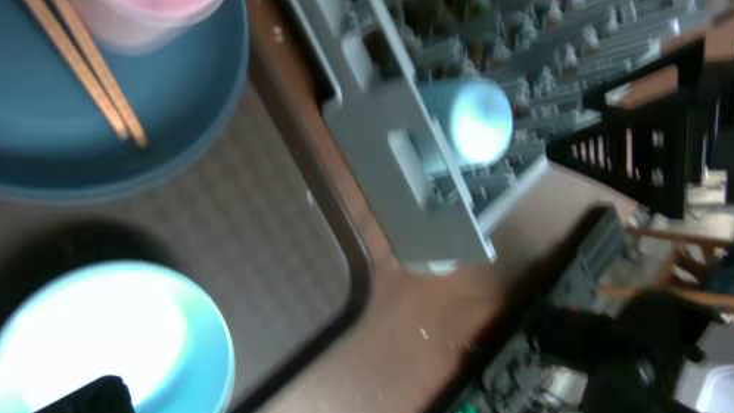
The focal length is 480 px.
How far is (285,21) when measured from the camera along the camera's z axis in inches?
14.20

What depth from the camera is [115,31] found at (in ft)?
0.83

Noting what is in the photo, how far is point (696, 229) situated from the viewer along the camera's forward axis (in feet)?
8.34

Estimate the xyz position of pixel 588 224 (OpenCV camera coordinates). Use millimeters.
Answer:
(273, 23, 593)

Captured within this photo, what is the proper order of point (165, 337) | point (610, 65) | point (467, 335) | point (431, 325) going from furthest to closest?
point (610, 65), point (467, 335), point (431, 325), point (165, 337)

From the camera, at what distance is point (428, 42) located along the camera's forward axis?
0.42 metres

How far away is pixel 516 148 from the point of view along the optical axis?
44.3 centimetres

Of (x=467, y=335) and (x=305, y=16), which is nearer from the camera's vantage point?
(x=305, y=16)

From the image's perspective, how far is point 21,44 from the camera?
0.857 ft

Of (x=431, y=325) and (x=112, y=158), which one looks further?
(x=431, y=325)

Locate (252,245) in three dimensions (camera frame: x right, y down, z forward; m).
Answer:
(-0.082, 0.028, 0.339)

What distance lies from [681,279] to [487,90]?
6.473 ft

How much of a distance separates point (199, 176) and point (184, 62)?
0.238 feet

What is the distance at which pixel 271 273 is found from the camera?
0.35 metres

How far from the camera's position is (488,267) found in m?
0.49

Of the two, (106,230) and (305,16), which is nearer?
(106,230)

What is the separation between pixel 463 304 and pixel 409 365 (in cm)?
8.3

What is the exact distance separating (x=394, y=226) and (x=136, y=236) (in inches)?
7.67

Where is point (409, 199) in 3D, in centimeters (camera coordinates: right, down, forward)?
(3.1, -0.5, 36.3)

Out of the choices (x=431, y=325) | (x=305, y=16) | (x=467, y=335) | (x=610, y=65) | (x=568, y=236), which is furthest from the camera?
(x=568, y=236)

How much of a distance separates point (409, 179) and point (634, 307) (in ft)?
0.78

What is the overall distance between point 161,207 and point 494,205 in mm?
289

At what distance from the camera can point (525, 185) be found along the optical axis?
0.47m
